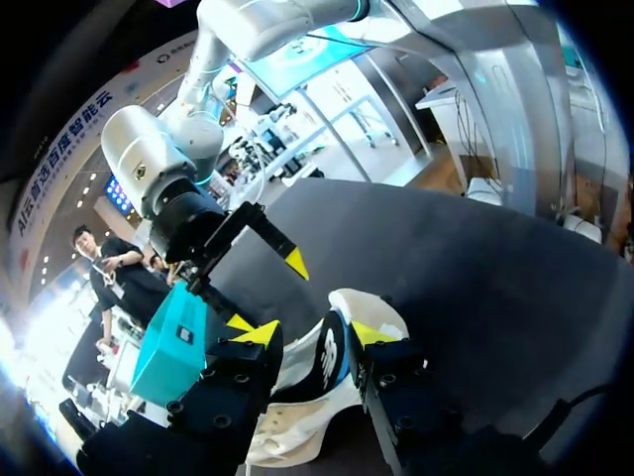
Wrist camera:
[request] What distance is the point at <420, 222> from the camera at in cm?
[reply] That's 31.2 cm.
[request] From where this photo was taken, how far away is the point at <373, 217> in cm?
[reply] The camera is 40.6 cm from the point at <373, 217>.
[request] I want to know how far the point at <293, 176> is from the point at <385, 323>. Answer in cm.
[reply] Close to 330.1 cm.
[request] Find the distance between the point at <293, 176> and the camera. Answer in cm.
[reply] Maybe 322.1 cm.
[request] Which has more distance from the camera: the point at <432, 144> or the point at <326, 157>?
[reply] The point at <326, 157> is further away.
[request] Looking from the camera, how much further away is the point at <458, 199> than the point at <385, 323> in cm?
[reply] Roughly 13.8 cm farther from the camera.
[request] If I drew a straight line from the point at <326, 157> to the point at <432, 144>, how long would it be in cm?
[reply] It comes to 241.1 cm.
